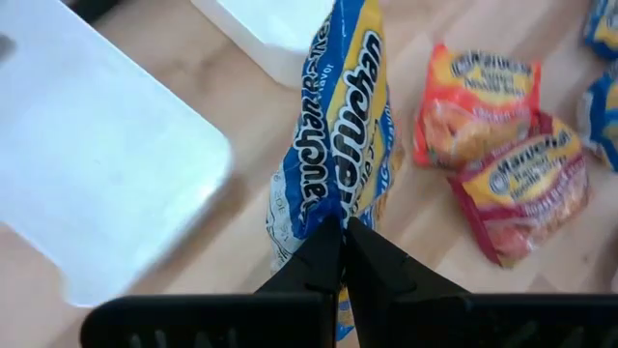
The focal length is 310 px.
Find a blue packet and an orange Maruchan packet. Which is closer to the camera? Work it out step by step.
Blue packet: at (602, 24), depth ≈ 36.2 cm
Orange Maruchan packet: at (475, 117), depth ≈ 30.0 cm
Compare the depths: 30.0 < 36.2
Closer: orange Maruchan packet
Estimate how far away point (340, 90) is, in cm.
10.2
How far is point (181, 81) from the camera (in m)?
0.31
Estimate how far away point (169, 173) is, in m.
0.23
